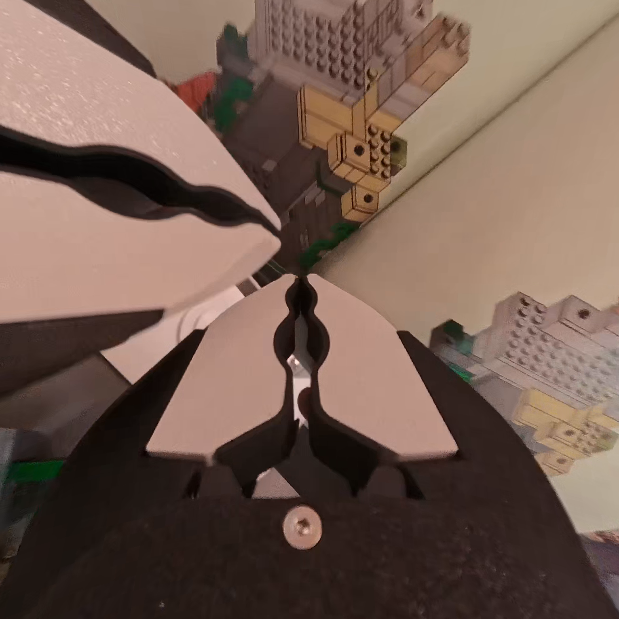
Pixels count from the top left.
(1) Depth reading at point (373, 409)?
[A] 2 cm
[B] 7 cm
[C] 1 cm
[D] 4 cm
Solution: [B]
(2) In this picture, how far from the camera is point (287, 221)?
[A] 28 cm
[B] 14 cm
[C] 20 cm
Solution: [B]
(3) Depth to point (377, 59), please.
[A] 11 cm
[B] 6 cm
[C] 4 cm
Solution: [A]
(4) Camera distance of point (493, 414)?
[A] 2 cm
[B] 3 cm
[C] 5 cm
[D] 7 cm
Solution: [D]
(5) Measure the straight-line distance from point (373, 409) to point (326, 174).
[A] 18 cm
[B] 9 cm
Solution: [B]
(6) How far off is point (493, 414) from point (287, 221)?
[A] 10 cm
[B] 5 cm
Solution: [A]
(7) Tell me the distance from the viewpoint to point (326, 174).
[A] 27 cm
[B] 13 cm
Solution: [B]
